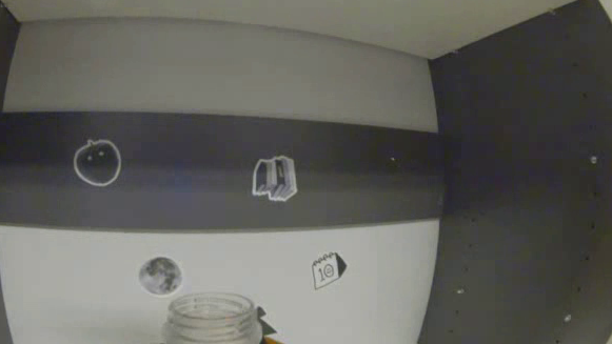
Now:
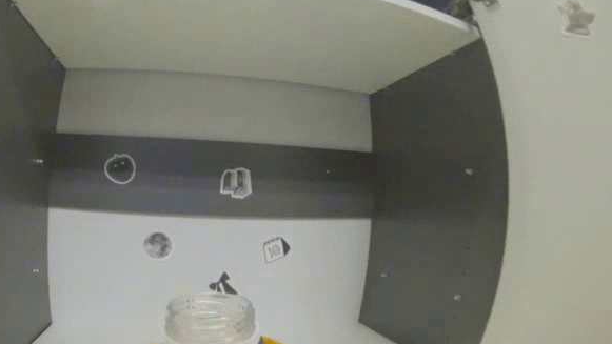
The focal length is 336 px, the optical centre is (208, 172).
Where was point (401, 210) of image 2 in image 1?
[482, 208]
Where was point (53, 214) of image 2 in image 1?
[3, 235]
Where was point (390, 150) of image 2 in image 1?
[461, 131]
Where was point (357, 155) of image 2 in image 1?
[425, 136]
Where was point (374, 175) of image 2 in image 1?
[444, 162]
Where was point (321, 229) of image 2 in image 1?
[386, 238]
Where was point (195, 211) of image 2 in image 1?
[214, 224]
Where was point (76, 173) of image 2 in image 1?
[32, 171]
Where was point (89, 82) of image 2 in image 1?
[53, 40]
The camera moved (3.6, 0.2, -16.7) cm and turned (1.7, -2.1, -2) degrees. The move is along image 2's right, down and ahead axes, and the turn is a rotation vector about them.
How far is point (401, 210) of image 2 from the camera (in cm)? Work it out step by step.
In image 1: (482, 208)
Lens distortion: too large to triangulate
Depth by eye ≈ 43.9 cm
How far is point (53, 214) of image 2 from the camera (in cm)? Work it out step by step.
In image 1: (3, 235)
Lens distortion: too large to triangulate
Depth by eye ≈ 45.9 cm
